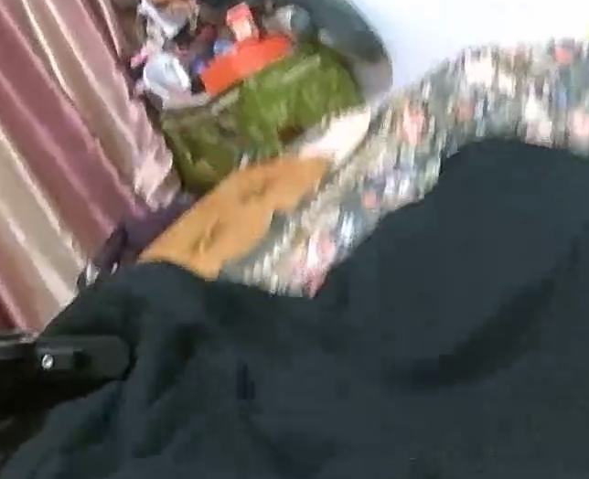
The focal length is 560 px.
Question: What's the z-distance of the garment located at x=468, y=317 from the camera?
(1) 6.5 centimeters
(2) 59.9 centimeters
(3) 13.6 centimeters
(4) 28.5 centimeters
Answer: (4)

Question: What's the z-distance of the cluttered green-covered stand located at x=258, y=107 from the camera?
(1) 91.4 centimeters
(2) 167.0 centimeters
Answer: (2)

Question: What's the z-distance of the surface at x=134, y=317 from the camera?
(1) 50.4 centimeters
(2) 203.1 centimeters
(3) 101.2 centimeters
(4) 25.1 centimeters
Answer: (4)

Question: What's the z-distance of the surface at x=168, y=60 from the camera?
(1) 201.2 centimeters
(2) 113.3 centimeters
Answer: (1)

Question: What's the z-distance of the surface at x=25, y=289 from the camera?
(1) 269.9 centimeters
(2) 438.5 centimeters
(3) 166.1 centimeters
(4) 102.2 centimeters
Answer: (3)

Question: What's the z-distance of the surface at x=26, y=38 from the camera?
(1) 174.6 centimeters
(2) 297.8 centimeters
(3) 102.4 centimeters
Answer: (1)

